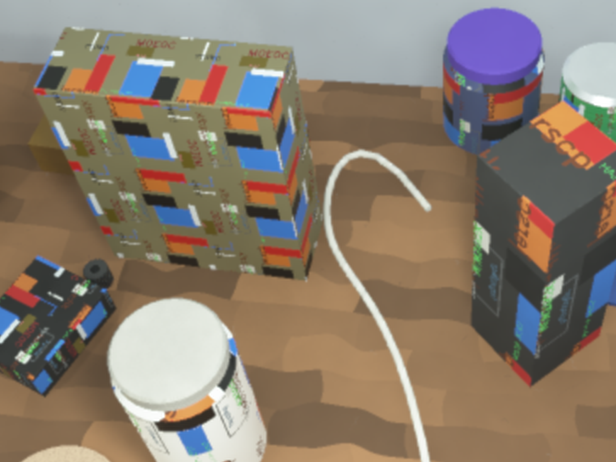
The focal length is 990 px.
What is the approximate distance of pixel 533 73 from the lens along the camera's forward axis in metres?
0.780

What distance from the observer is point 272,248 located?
0.763m

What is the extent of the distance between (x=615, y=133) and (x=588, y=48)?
0.067 meters

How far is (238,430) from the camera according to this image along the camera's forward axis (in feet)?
2.107

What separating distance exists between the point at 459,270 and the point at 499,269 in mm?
133

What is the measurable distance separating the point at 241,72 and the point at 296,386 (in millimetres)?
236

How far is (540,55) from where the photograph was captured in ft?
2.562

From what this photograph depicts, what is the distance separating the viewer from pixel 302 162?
732 millimetres

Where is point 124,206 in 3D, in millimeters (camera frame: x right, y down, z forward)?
(-138, -18, 761)

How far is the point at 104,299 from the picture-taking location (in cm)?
77.6

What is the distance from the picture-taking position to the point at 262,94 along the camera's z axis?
643mm

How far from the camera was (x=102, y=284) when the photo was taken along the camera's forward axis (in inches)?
31.59

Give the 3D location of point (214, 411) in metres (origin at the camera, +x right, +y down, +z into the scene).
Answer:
(-0.056, 0.110, 0.604)
